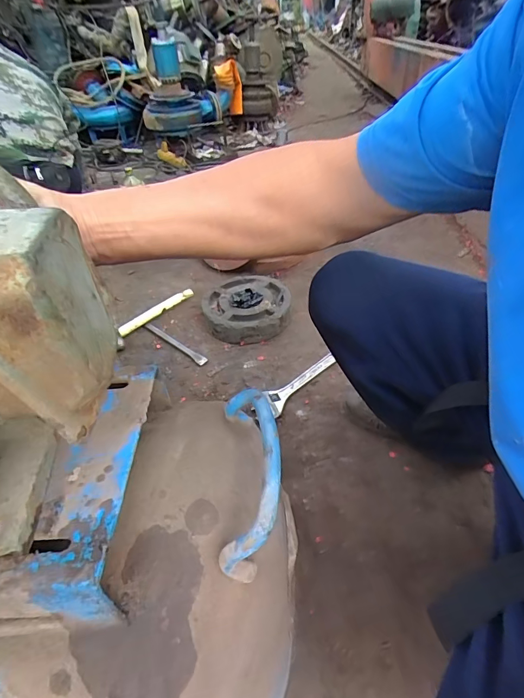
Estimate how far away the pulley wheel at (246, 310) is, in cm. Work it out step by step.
Edges: (201, 310), (290, 310)
Physical size ≈ 24.6 cm
Size in the image = 290 - 201 = 89 px
Focal length ≈ 390 px
Depth = focal length × physical size / size in the image = 390 × 24.6 / 89 = 107.8 cm
